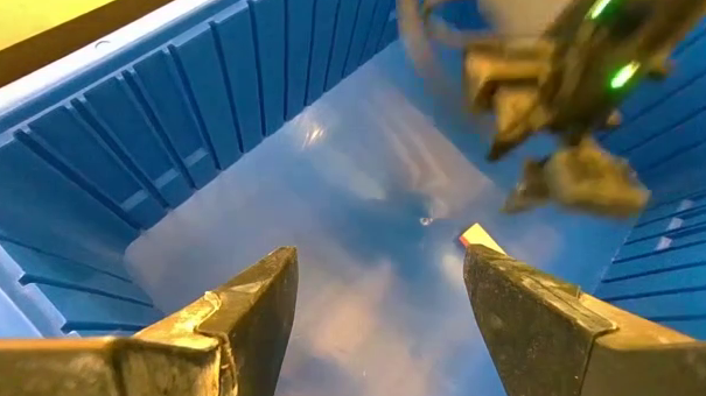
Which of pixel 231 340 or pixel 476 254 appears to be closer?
pixel 231 340

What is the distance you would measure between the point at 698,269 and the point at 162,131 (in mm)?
387

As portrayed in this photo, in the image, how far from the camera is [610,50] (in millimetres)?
208

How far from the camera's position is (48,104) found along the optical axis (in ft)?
0.601

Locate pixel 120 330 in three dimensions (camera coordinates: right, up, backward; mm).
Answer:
(-123, -70, -198)

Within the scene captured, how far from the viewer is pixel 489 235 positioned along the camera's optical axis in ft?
1.184

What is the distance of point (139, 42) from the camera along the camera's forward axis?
0.644ft

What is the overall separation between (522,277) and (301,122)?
1.048 feet

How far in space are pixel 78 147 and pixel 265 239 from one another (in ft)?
0.512

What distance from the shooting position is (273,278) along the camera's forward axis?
0.267 ft

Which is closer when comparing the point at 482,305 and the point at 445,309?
the point at 482,305

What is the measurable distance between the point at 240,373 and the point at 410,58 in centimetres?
41.5

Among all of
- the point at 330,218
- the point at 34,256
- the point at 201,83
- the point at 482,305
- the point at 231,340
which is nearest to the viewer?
the point at 231,340

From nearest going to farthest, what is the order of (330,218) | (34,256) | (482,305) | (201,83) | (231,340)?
1. (231,340)
2. (482,305)
3. (34,256)
4. (201,83)
5. (330,218)

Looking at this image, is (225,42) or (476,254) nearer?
(476,254)

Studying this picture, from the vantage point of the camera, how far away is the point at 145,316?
0.829 ft

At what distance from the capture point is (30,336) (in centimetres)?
14.5

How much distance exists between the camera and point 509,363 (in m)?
0.084

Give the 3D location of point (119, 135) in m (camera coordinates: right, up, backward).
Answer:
(-0.142, 0.038, -0.227)

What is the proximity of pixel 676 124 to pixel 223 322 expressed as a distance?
424 mm

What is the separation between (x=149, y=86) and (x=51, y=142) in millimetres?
58

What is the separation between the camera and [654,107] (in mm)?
340

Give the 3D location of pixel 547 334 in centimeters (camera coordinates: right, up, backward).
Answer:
(3.6, -2.6, -7.0)
